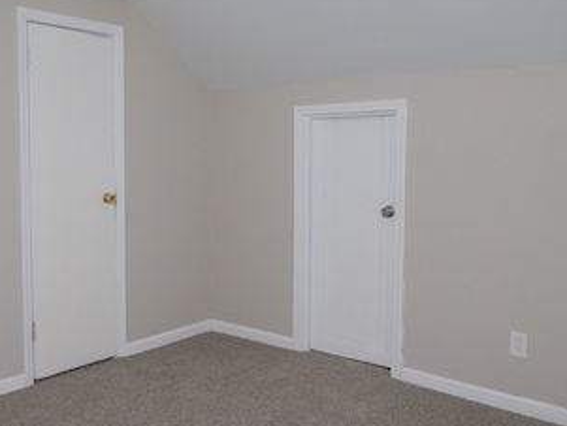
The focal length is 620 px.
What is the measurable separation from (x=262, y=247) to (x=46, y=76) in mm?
1847

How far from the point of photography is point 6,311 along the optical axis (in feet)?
10.6

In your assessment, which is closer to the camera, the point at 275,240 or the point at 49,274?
the point at 49,274

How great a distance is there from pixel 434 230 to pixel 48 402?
7.48 ft

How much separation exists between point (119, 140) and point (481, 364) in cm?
242

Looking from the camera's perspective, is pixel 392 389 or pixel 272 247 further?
pixel 272 247

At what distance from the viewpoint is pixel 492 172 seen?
3402 millimetres

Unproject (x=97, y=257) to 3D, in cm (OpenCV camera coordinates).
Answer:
(-117, 28, 374)

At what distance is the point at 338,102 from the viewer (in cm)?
389

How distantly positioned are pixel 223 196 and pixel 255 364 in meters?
1.23

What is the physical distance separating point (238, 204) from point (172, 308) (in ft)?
2.83

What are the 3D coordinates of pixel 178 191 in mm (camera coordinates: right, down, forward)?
(-746, -153, 4276)

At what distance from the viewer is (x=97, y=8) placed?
3598 mm

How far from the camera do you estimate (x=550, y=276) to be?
329cm

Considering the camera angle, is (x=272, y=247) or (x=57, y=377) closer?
(x=57, y=377)

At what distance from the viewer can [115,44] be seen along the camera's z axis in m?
3.75

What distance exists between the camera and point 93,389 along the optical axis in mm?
3363

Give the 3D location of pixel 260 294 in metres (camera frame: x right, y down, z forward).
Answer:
(-0.18, 0.56, 4.36)

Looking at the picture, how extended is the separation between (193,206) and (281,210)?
0.66m

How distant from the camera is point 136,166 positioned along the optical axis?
3953 millimetres

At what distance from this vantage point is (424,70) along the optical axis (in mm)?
3545
